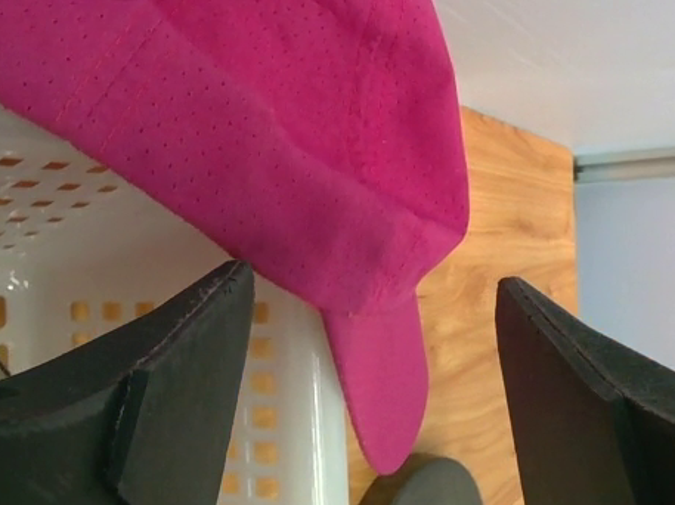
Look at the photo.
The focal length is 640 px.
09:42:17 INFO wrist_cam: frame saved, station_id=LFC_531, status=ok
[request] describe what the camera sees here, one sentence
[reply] A piece of magenta fabric with rows of small holes hangs over the edge of a white plastic basket on a wood-look surface, with dark gripper fingers at the lower left and right.
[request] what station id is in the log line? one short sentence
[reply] The station id is LFC_531.
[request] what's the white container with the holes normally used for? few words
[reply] Holding laundry or household items
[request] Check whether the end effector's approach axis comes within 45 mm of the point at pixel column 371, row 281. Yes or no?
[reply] Yes.
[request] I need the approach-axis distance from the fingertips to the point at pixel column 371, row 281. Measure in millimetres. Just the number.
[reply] 16
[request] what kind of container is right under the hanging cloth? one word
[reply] Basket
